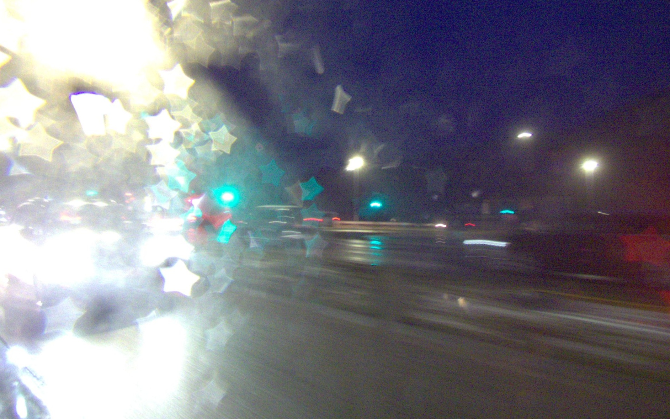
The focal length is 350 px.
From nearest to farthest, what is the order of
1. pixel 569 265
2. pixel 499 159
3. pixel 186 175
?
1. pixel 569 265
2. pixel 186 175
3. pixel 499 159

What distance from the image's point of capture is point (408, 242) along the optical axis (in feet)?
58.4

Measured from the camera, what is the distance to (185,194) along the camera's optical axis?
11534 mm

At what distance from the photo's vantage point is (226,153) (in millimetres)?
27668

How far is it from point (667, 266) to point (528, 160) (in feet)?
92.2

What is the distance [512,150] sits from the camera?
99.8 ft

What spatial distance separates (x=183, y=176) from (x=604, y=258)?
11.3m

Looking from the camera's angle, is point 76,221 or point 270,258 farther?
point 270,258

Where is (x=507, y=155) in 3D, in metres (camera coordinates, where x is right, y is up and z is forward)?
(14.65, 4.43, 30.48)

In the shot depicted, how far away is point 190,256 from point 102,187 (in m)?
8.67

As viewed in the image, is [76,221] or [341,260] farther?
[341,260]

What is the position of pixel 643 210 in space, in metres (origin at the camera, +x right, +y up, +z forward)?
(6.46, -0.01, 7.57)

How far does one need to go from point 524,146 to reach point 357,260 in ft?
83.6

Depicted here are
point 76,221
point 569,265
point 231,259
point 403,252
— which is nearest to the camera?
point 569,265

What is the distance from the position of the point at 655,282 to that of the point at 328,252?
8.59 metres

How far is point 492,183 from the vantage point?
3143 centimetres

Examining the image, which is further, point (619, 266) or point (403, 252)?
point (403, 252)

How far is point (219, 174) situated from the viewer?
27693 mm

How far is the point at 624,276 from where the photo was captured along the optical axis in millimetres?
6655

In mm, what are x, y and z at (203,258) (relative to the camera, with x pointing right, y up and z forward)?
(-3833, -1392, 10254)

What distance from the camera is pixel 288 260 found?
9715 millimetres

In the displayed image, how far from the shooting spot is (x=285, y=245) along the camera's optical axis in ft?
43.6

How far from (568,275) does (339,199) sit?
11.1 m
